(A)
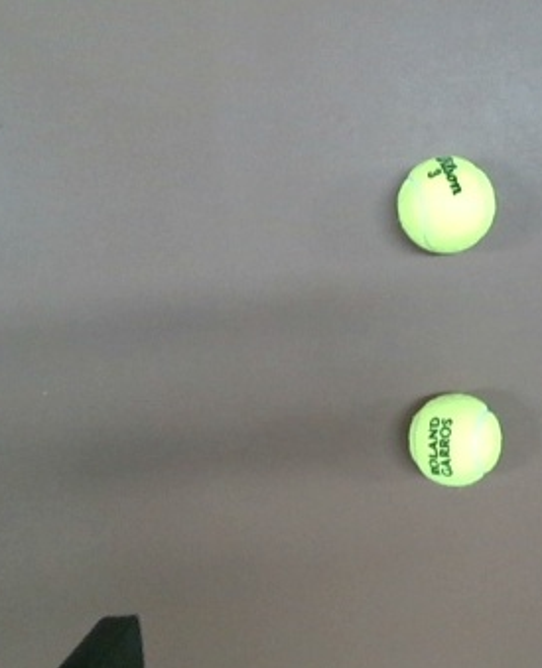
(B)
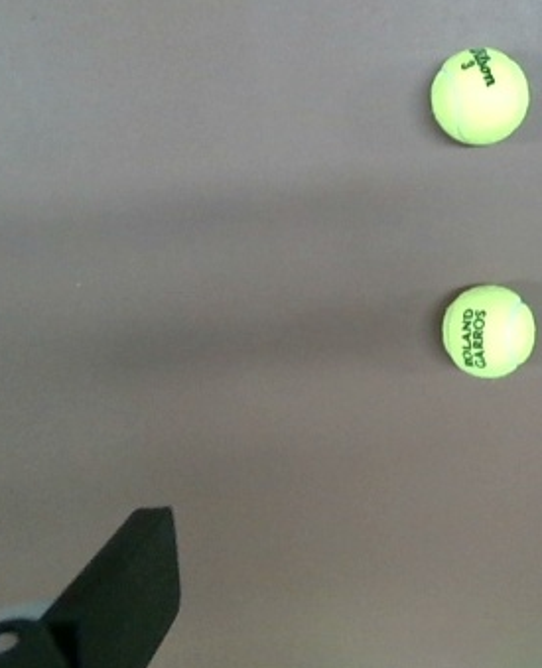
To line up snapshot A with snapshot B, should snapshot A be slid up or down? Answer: up
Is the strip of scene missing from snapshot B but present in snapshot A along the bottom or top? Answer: top
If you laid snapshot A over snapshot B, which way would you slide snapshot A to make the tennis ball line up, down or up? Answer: up
